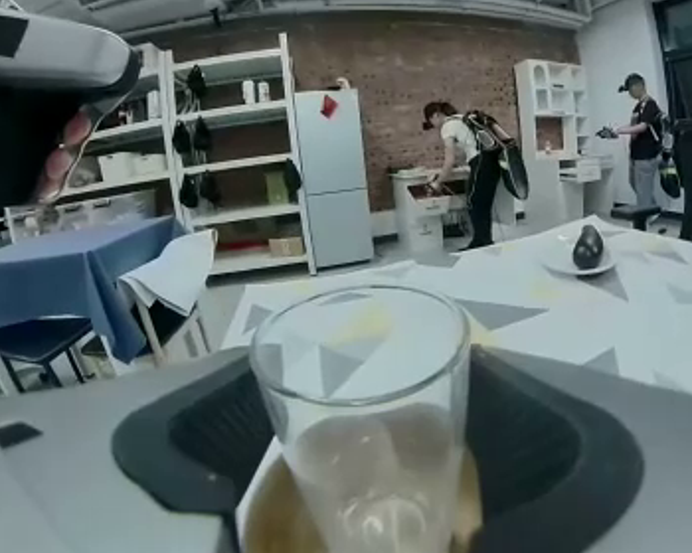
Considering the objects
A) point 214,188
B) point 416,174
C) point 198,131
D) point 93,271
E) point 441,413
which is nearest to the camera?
point 441,413

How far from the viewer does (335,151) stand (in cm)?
226.4

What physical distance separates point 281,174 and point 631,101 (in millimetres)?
4045

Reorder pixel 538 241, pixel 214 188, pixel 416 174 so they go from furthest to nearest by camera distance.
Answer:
pixel 416 174, pixel 214 188, pixel 538 241

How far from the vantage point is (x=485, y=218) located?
222.2 cm

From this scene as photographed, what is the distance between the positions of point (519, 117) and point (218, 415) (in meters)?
3.931

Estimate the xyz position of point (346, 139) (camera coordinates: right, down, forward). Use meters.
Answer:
(-0.002, -1.100, 2.235)

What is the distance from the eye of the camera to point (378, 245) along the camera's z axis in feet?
10.365

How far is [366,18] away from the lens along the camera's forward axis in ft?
7.609

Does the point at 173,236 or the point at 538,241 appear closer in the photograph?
the point at 538,241

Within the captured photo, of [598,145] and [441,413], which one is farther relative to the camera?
[598,145]

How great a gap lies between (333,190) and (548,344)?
2296 millimetres

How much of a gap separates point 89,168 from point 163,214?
32.53 inches

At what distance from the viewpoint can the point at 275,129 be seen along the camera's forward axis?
2.596m

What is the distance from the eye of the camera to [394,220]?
10.419 feet

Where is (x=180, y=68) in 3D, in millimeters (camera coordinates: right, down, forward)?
(-1363, -1567, 1842)

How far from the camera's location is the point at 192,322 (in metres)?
1.188

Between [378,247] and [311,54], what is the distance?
2.114 metres

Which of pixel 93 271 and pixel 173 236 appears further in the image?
pixel 173 236

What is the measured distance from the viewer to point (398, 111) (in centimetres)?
273.7

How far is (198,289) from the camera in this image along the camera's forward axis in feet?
3.208

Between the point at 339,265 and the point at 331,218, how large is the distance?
0.450 m

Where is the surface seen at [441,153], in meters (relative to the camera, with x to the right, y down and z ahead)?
(1.049, -1.319, 2.949)
